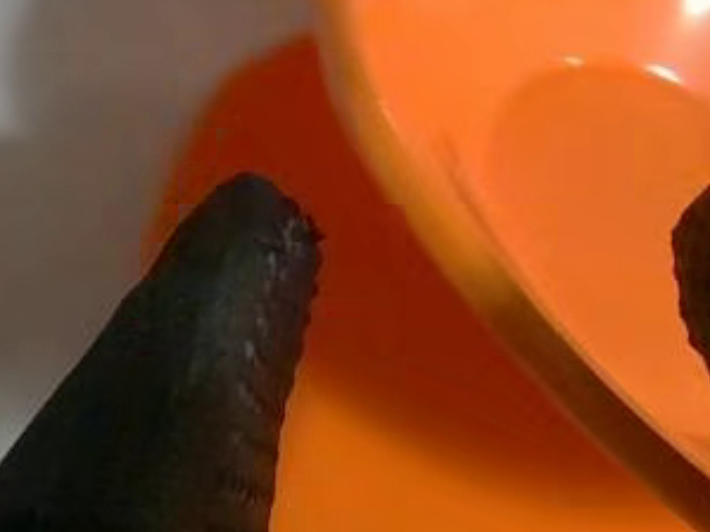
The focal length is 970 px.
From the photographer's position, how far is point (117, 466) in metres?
0.06

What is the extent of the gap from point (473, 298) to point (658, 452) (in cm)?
2.4

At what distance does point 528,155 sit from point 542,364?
9.9cm

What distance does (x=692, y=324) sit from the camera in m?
0.10

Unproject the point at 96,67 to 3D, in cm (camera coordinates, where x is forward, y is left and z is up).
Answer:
(18.0, 4.9, 3.7)

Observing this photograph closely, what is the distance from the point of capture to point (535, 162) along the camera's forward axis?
0.19 meters

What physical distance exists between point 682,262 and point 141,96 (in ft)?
0.37

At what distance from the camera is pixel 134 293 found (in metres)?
0.08

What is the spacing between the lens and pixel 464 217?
3.87 inches

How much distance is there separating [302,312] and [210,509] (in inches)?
1.23

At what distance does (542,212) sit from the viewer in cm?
18.3

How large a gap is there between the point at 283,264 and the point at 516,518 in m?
0.08

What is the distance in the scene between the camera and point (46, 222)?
0.16 meters

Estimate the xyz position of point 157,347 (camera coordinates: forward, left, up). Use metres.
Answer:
(0.070, 0.014, -0.006)

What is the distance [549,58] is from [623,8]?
2.4 centimetres

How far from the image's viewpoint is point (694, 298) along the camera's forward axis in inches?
3.87

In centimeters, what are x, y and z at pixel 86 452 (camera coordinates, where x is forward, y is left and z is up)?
(6.4, 1.7, -1.2)

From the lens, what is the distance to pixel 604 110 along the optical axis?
206 mm
